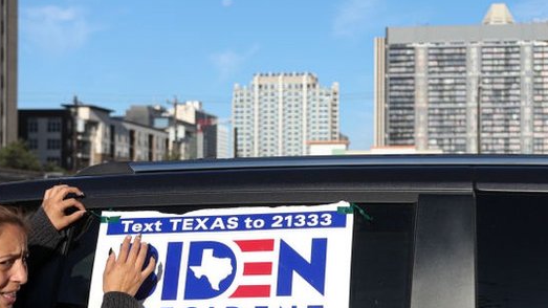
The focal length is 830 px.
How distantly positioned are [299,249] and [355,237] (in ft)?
0.47

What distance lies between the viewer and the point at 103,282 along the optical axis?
2.09 meters

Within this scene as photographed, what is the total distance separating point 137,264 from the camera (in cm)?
202

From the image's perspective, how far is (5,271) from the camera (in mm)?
1955

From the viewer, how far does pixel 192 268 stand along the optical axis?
2088mm

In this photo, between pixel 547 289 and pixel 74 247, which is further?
pixel 74 247

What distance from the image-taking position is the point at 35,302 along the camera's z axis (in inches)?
88.8

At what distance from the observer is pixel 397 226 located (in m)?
2.01

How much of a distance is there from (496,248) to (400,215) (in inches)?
9.8

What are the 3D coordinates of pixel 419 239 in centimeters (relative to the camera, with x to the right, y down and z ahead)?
(35, 20, 195)

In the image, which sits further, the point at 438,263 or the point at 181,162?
the point at 181,162

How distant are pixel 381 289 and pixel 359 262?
86mm

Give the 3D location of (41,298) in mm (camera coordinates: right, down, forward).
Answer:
(-614, 384, 2258)

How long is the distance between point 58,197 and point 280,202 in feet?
1.96

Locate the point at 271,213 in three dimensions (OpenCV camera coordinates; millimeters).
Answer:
(-5, 150, 2109)

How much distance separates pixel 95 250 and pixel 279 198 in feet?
1.66

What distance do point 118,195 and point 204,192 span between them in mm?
240

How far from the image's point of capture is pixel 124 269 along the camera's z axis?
1993 millimetres

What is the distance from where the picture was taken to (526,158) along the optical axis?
2.26 m

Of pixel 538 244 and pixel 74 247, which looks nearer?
pixel 538 244

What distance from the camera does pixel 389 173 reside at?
2.12 meters
